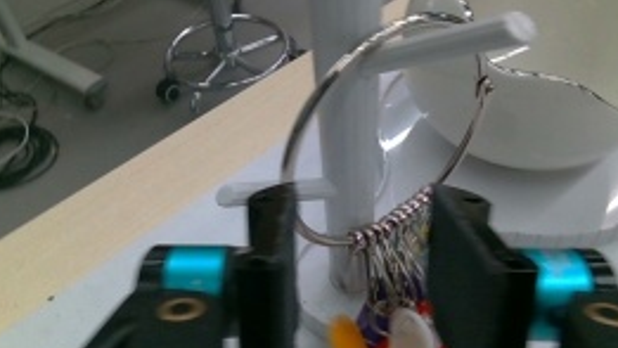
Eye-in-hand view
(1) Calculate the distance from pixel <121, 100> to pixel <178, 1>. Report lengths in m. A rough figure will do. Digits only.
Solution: 0.5
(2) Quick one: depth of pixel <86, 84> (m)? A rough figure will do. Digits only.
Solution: 1.4
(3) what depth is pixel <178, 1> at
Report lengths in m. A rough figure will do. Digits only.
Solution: 1.8
